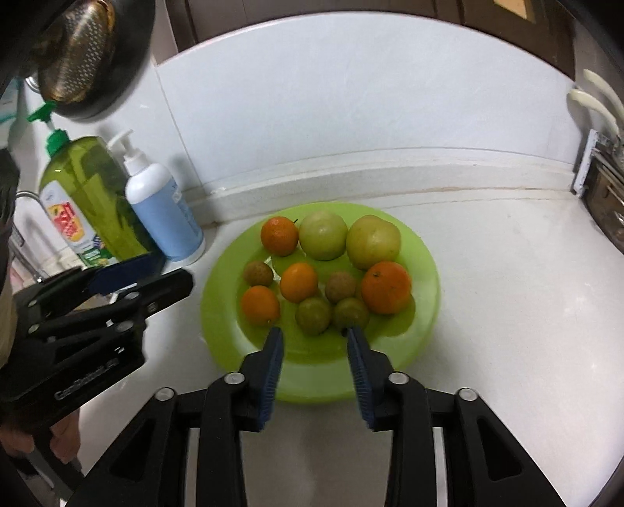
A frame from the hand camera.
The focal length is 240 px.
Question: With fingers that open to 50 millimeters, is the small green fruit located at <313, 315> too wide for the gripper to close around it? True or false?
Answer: False.

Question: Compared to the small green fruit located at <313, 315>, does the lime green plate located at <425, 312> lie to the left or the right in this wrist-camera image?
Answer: Right.

